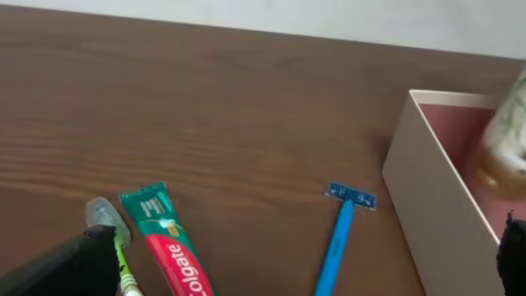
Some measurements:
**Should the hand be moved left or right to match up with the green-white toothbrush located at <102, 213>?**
left

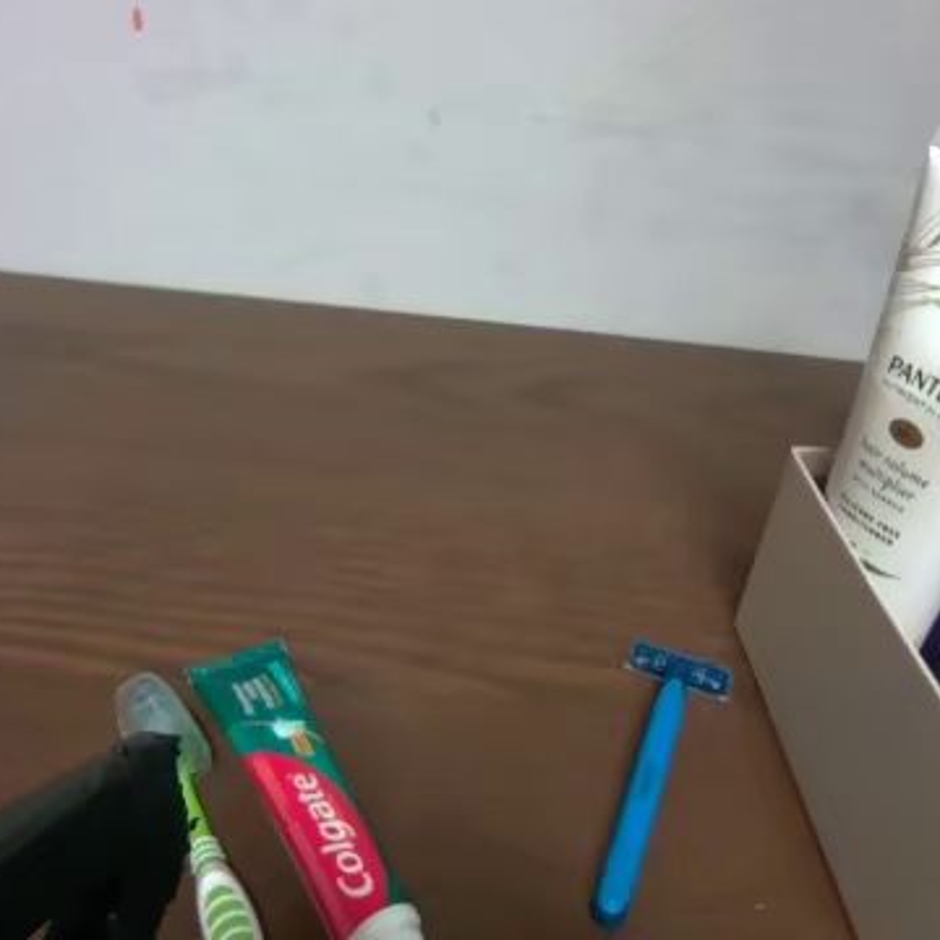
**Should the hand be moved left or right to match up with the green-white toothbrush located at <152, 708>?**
left

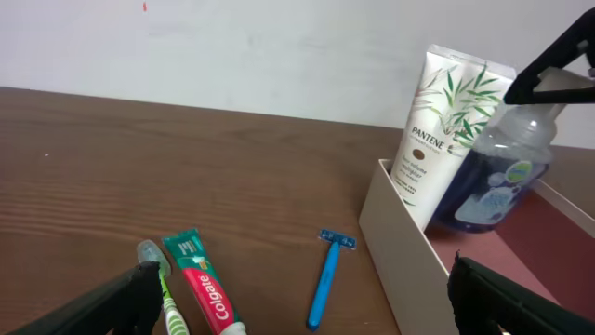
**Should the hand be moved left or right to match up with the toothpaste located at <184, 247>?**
left

